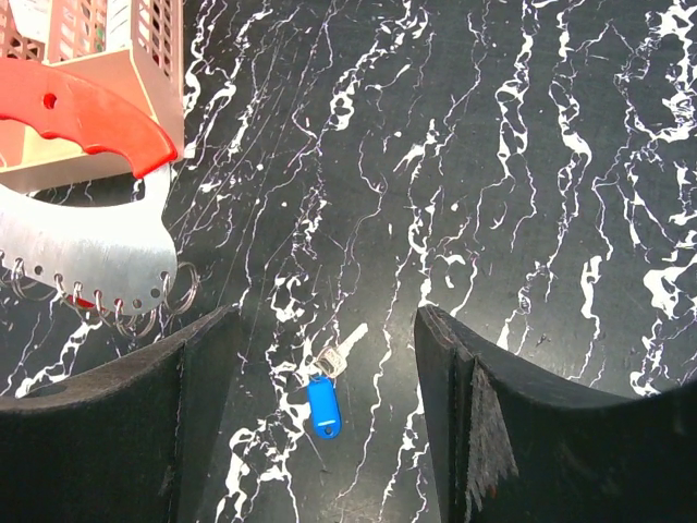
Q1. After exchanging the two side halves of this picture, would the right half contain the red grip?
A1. Yes

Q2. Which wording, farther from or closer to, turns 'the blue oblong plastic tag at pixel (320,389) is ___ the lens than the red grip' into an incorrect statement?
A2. Closer to

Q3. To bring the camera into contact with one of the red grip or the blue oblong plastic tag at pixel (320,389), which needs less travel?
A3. The red grip

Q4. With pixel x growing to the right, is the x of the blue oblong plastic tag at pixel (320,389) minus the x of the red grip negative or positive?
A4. Positive

